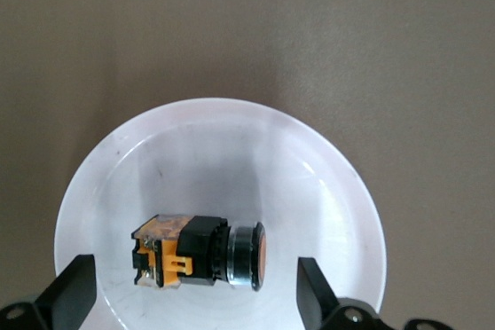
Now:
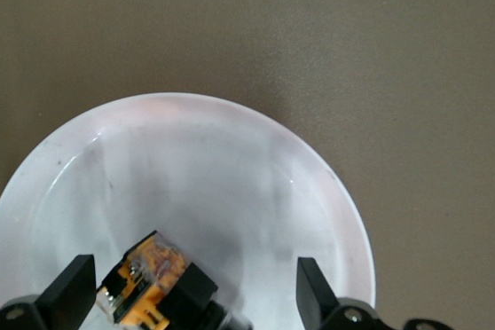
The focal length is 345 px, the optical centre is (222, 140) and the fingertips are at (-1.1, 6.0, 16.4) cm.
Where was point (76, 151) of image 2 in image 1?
[132, 145]
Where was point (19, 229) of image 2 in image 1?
[84, 208]
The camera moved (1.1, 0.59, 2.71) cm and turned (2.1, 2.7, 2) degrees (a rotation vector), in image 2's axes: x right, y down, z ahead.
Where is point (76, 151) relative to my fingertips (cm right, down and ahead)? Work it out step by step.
Same point in image 1: (132, 145)
Lens distortion: small
Corrected for the turn = (132, 145) rotated by (-2.1, -2.7, -2) degrees = (115, 161)
Shift in x = 115 - 76 = 39 px
Pixels from centre = 115 - 222 = -107 px
Depth = (focal length * move right - pixels from centre * move ahead) / shift = (345 * 1.1 - (-107) * 2.71) / 39 = (379.5 - (-289.97)) / 39 = 669.47 / 39 = 17.2 cm
Right of the camera = (x - centre x) * depth / focal length = (76 - 222) * 17.2 / 345 = -7.3 cm
Down from the camera = (y - centre y) * depth / focal length = (151 - 140) * 17.2 / 345 = 0.5 cm
Offset = (right, down, depth) - fingertips = (-7.3, 0.5, 17.2) - (-1.1, 6.0, 16.4) = (-6.2, -5.5, 0.8) cm
Is that point where the fingertips would close? no
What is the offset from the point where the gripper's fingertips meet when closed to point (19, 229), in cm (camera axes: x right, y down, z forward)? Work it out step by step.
Same point in image 1: (84, 208)
Lens distortion: small
Corrected for the turn = (84, 208) rotated by (-2.1, -2.7, -2) degrees = (66, 228)
Shift in x = 66 - 19 = 47 px
Pixels from centre = 66 - 222 = -156 px
Depth = (focal length * move right - pixels from centre * move ahead) / shift = (345 * 1.1 - (-156) * 2.71) / 47 = (379.5 - (-422.76)) / 47 = 802.26 / 47 = 17.1 cm
Right of the camera = (x - centre x) * depth / focal length = (19 - 222) * 17.1 / 345 = -10.1 cm
Down from the camera = (y - centre y) * depth / focal length = (229 - 140) * 17.1 / 345 = 4.4 cm
Offset = (right, down, depth) - fingertips = (-10.1, 4.4, 17.1) - (-1.1, 6.0, 16.4) = (-9.0, -1.6, 0.7) cm
Is that point where the fingertips would close? no
